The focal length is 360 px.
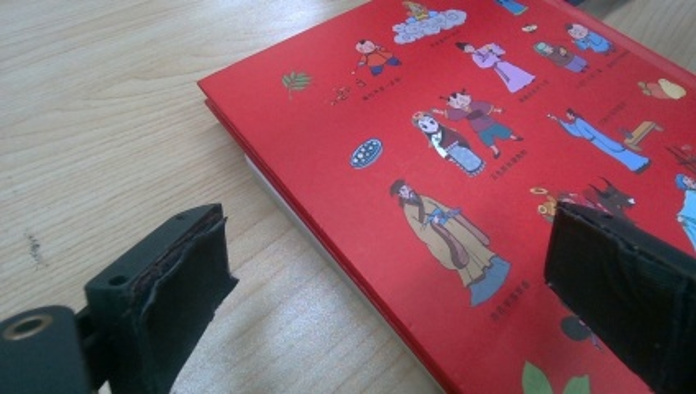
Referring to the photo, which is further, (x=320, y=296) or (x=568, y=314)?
(x=320, y=296)

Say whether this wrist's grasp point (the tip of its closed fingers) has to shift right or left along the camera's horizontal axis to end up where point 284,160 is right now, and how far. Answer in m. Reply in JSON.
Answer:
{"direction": "left", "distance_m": 0.031}

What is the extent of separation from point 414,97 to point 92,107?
145 mm

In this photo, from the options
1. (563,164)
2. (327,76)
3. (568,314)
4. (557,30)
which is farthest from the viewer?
(557,30)

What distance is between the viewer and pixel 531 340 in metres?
0.088

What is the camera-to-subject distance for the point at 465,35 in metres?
0.164

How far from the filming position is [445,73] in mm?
147

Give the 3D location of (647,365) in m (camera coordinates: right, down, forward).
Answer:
(0.054, 0.031, 0.064)

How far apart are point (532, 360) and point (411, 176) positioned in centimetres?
5.9

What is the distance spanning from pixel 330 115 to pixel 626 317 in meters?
0.101

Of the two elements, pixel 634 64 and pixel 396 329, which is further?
pixel 634 64

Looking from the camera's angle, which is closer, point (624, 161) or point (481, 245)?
point (481, 245)

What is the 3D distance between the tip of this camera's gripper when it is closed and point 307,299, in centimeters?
3.8

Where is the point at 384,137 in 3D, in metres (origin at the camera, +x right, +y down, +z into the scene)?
(0.013, -0.021, 0.124)

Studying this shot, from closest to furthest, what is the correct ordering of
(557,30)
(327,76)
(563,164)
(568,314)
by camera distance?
(568,314) → (563,164) → (327,76) → (557,30)

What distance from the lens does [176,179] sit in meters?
0.145

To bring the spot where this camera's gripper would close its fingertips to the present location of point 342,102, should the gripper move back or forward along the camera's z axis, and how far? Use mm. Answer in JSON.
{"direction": "forward", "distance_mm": 20}

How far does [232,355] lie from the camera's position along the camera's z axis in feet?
0.372

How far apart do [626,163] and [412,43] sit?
0.097m

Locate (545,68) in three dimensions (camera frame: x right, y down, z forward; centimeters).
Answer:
(8.6, -5.6, 15.5)

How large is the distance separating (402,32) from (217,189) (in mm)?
109

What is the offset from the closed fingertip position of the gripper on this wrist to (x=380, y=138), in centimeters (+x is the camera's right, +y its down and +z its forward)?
(0.1, -2.8, 0.9)

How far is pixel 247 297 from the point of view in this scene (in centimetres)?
12.3

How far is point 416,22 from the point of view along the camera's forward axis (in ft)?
0.549

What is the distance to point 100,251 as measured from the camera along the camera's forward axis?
0.420ft

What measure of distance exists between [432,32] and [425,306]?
0.128 meters

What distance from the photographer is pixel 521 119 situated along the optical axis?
0.136 meters
